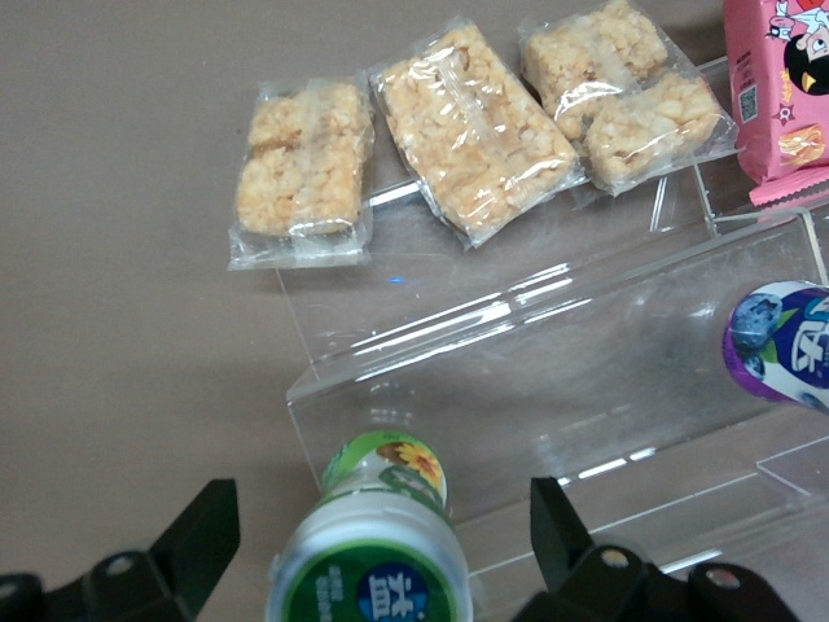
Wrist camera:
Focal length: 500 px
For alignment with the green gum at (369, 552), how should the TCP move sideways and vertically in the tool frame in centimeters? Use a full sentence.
In its own frame, the gripper should go toward the green gum at (369, 552) by 0.3 cm to the left and 0.3 cm down.
